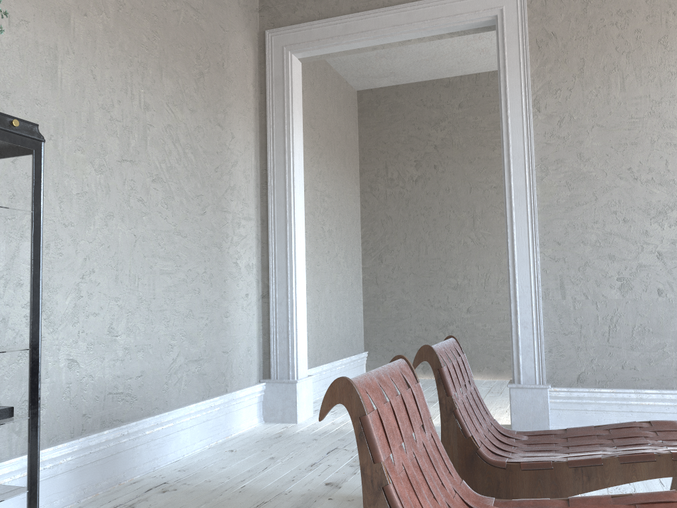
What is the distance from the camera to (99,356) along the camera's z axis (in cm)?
285

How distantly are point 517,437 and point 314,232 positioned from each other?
11.1 ft

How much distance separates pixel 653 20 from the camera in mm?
3673

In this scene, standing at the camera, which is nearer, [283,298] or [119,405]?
[119,405]

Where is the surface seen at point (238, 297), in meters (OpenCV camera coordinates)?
(-0.88, 0.31, 4.10)

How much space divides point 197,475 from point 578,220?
271 centimetres

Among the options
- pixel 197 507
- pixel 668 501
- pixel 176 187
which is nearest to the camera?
pixel 668 501

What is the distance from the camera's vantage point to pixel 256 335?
4.31m

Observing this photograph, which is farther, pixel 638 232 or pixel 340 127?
pixel 340 127

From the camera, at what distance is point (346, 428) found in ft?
13.1

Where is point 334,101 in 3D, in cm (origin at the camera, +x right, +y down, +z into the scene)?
(-30, -159, 612)

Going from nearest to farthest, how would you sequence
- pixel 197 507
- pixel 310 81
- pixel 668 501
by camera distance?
pixel 668 501
pixel 197 507
pixel 310 81

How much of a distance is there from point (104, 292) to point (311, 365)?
258 centimetres

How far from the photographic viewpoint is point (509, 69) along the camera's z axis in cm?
391

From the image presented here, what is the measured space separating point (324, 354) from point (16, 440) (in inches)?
153

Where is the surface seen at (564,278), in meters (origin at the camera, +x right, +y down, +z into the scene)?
(1.29, 0.15, 3.75)

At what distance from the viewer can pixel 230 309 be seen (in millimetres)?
3993

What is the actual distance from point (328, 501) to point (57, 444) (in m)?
1.21

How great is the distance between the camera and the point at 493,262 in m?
6.20

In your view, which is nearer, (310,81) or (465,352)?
(310,81)

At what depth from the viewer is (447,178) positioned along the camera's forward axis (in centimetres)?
642

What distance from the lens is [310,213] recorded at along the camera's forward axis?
537cm

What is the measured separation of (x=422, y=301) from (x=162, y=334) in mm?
3586
